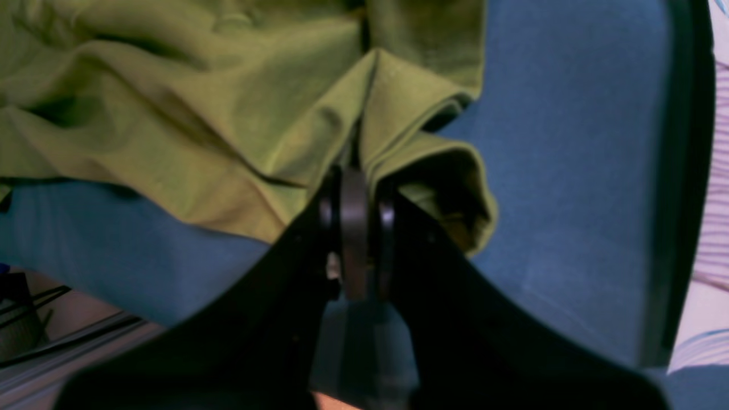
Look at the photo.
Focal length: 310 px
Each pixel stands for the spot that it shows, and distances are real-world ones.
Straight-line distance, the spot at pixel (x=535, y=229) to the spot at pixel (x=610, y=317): 3cm.
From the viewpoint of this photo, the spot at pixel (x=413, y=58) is 10cm away.
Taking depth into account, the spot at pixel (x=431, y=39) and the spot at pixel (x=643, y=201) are 8cm apart.
